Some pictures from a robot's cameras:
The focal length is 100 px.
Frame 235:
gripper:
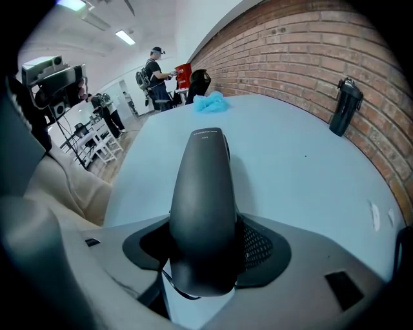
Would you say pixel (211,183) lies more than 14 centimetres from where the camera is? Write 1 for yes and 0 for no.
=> 0
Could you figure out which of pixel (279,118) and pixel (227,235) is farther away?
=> pixel (279,118)
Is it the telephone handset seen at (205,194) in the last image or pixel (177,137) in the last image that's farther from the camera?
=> pixel (177,137) in the last image
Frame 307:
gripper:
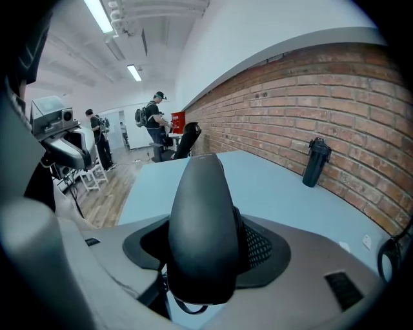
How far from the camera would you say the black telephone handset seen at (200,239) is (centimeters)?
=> 7.0 centimetres
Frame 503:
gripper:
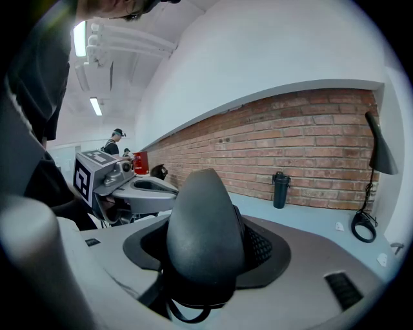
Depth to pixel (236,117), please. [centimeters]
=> 66.9 centimetres
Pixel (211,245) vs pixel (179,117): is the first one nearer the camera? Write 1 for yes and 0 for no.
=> 1
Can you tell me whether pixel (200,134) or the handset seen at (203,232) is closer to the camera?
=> the handset seen at (203,232)
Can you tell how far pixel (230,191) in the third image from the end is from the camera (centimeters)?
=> 9.4 centimetres
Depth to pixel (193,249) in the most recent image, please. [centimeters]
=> 6.0 centimetres
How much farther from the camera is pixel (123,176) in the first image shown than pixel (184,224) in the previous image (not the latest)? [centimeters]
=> 11.4 centimetres
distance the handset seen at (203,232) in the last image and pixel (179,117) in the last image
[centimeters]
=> 108.1 centimetres
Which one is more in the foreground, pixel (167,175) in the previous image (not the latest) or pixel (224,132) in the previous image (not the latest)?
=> pixel (167,175) in the previous image (not the latest)
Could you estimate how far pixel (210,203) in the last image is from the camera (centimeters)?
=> 8.7 centimetres
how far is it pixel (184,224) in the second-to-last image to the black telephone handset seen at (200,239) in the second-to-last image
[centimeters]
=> 1.9 centimetres
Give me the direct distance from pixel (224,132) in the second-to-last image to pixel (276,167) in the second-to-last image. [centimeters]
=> 71.2 centimetres
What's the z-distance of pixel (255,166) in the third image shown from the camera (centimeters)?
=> 62.7 centimetres
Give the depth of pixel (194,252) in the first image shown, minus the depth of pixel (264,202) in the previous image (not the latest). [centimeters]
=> -21.7 centimetres
